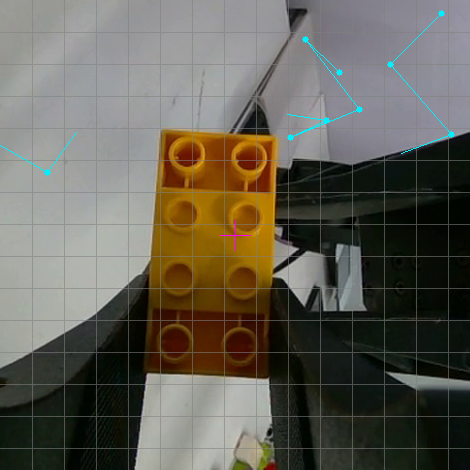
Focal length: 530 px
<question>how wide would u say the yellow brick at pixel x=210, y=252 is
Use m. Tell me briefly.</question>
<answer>Approximately 0.030 m.</answer>
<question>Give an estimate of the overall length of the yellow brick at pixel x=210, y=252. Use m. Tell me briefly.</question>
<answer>I'd put the yellow brick at pixel x=210, y=252 at 0.060 m.</answer>
